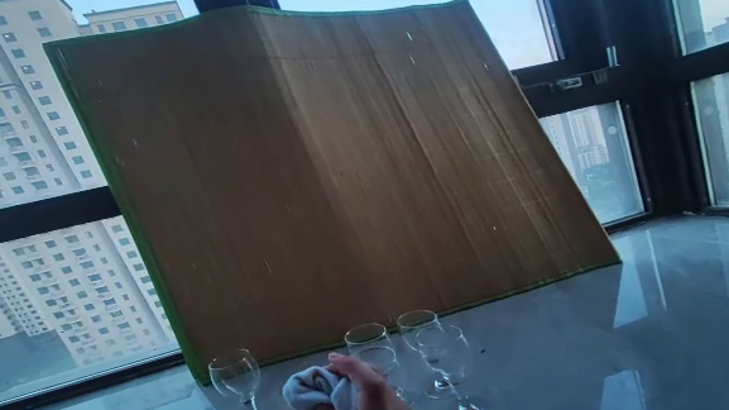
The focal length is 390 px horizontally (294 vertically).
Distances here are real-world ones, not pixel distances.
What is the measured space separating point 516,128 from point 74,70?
33.44 inches

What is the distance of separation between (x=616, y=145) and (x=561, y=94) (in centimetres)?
28.8

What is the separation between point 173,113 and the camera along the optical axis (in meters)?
0.702

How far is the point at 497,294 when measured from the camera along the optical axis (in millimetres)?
743

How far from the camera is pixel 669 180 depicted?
102.3 cm

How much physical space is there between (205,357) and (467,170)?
26.46 inches

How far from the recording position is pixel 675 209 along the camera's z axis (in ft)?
3.453

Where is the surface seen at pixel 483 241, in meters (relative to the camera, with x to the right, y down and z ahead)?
(0.227, 0.097, 0.758)

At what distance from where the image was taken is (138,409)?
748 millimetres

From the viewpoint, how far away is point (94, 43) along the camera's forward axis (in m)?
0.700

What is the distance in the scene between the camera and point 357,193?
0.723 m

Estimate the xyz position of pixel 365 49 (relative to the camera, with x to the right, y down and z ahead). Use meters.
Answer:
(-0.001, -0.407, 0.815)

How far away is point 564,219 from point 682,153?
44.0 cm

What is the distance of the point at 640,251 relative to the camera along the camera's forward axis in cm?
110.2

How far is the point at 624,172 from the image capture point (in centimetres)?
106.1

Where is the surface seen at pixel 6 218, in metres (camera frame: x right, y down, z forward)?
(-0.696, 0.036, 0.731)
